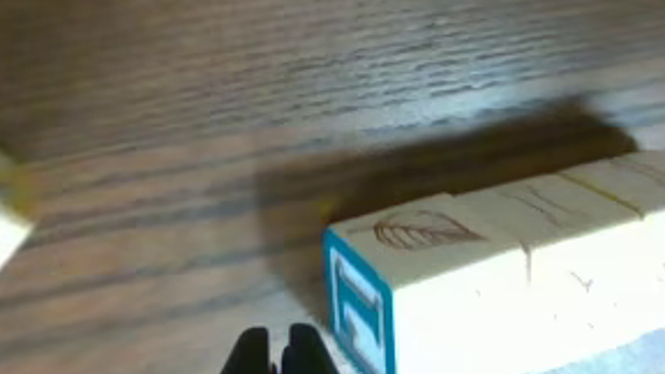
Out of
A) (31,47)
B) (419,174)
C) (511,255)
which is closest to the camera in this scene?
(31,47)

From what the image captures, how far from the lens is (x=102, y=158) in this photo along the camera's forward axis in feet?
0.457

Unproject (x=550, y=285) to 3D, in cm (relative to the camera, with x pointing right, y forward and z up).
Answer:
(4.3, 15.5, -1.9)

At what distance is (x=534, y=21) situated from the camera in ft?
0.564

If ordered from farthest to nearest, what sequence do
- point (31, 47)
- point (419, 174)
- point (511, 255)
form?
point (419, 174), point (511, 255), point (31, 47)

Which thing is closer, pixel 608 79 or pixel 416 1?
pixel 416 1

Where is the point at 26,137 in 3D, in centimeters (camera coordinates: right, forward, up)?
(-5.5, 13.2, 0.9)

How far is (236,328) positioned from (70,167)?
5.2cm

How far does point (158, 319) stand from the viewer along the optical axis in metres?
0.156

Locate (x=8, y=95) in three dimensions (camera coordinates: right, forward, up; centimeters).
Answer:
(-5.7, 12.8, 1.6)

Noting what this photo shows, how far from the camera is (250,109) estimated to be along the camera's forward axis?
0.488ft

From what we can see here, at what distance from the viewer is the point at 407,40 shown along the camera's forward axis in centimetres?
15.9

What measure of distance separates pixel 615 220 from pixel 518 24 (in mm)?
48

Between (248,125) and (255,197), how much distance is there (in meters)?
0.016

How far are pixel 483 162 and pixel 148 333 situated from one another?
8.4cm

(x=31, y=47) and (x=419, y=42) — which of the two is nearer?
(x=31, y=47)

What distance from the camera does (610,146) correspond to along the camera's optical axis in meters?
0.195

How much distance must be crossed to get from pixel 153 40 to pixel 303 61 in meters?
0.031

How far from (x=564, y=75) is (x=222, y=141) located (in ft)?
0.280

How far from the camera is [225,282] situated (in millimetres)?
159

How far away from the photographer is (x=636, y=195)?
0.558 ft

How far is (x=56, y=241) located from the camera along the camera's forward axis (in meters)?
0.141

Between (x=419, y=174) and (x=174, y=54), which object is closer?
(x=174, y=54)
